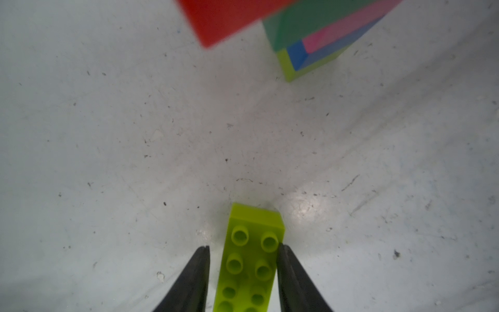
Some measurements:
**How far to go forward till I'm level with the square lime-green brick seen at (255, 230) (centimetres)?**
0.6 cm.

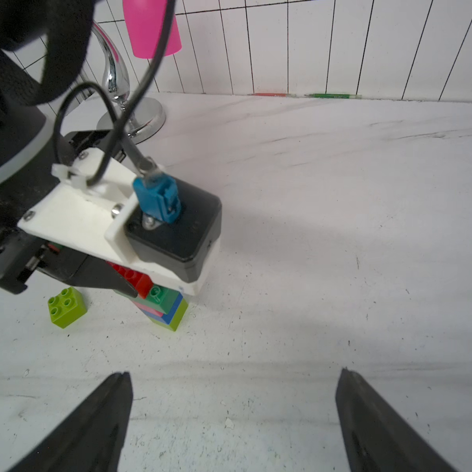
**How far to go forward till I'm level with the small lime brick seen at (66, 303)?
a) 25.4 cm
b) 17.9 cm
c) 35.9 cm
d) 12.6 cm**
b

